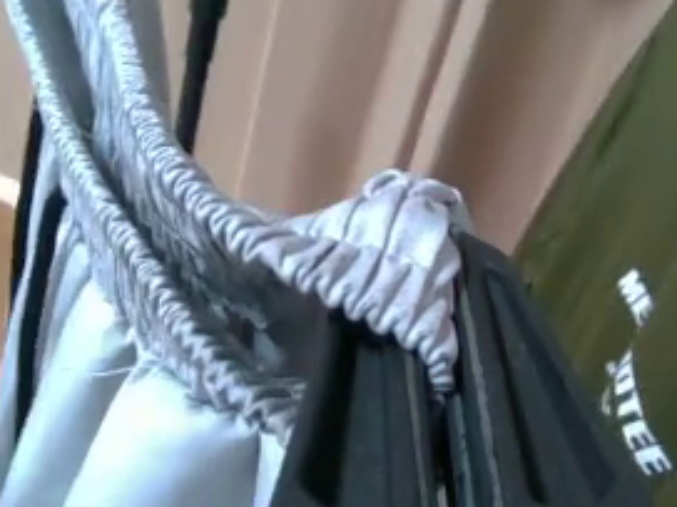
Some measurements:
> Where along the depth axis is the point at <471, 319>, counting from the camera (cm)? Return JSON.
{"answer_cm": 10.0}
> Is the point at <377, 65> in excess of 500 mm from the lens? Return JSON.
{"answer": true}
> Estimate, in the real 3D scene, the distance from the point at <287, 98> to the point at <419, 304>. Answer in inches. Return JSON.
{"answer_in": 28.8}
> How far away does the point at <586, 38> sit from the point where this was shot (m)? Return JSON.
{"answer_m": 0.632}
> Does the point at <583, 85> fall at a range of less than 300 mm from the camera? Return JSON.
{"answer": false}
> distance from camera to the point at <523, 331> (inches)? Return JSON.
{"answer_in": 3.9}
